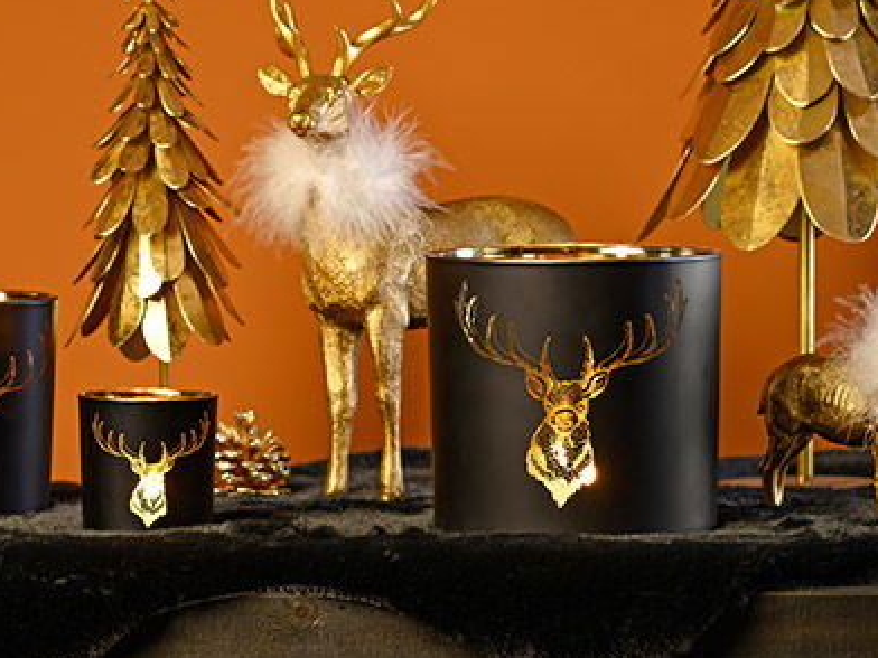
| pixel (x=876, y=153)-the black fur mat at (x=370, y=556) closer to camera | The black fur mat at (x=370, y=556) |
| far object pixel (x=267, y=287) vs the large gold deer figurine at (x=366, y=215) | Pixel (x=267, y=287) |
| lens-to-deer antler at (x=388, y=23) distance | 5.5 feet |
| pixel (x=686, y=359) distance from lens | 4.9 feet |
